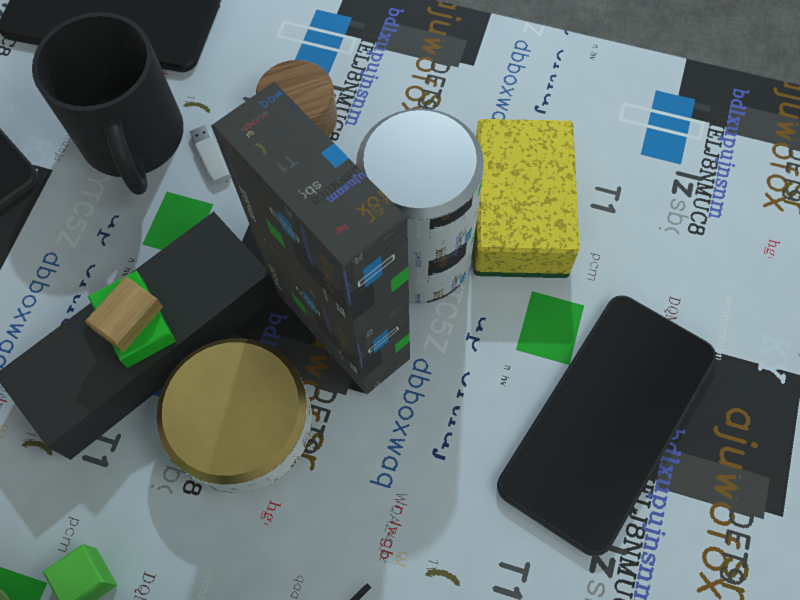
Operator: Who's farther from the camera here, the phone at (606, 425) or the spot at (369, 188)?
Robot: the phone at (606, 425)
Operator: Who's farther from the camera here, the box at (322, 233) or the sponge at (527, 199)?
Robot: the sponge
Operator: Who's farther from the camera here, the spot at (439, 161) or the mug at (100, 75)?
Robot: the mug at (100, 75)
